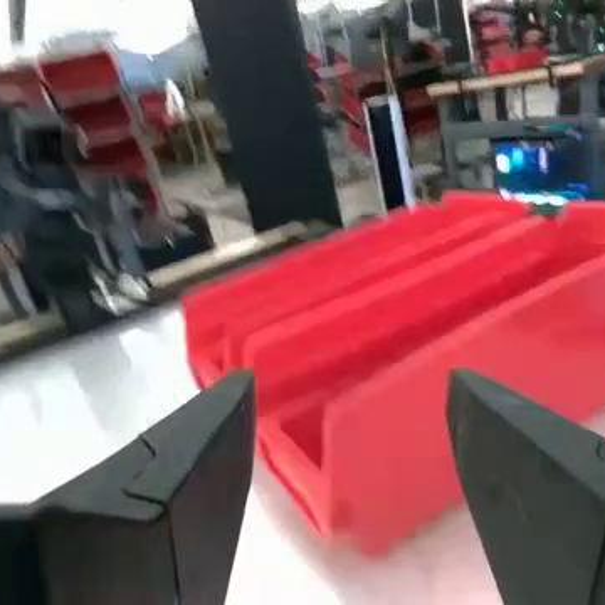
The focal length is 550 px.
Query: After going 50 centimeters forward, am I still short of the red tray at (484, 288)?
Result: No.
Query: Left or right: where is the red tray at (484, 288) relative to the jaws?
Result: Right.
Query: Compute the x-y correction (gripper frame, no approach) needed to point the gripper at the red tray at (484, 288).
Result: Right 11.8 centimeters, then down 7.5 centimeters.
